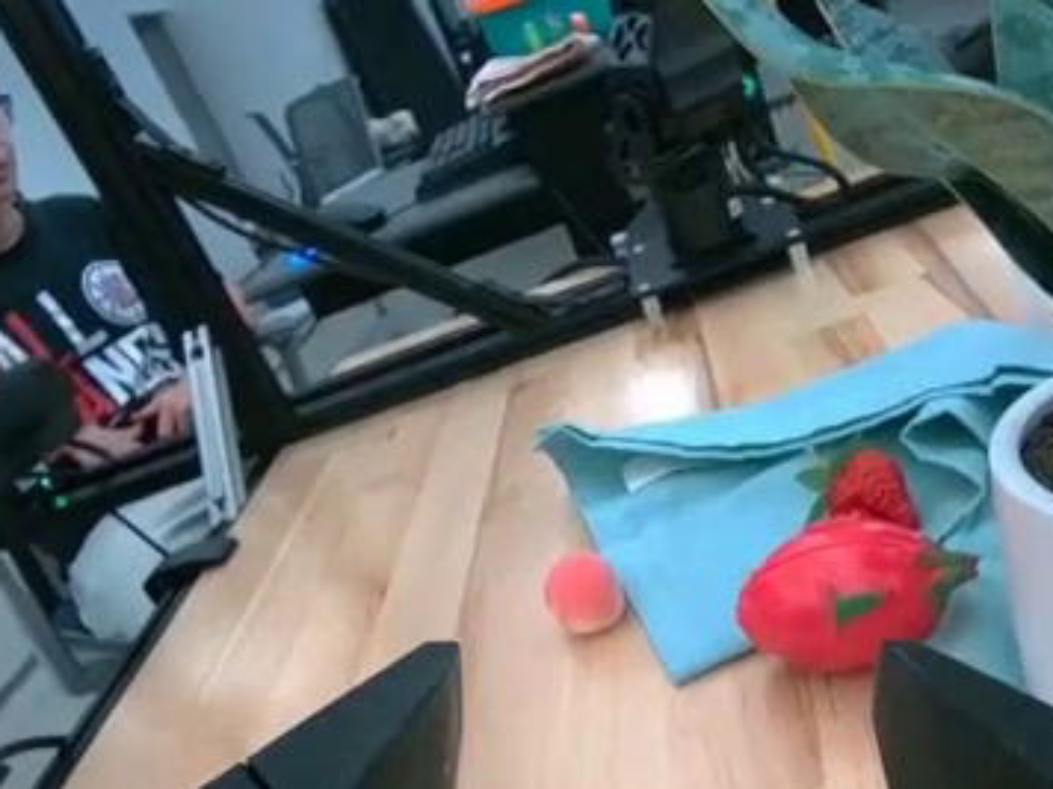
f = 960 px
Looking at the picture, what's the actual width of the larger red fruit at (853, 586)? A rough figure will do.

6cm

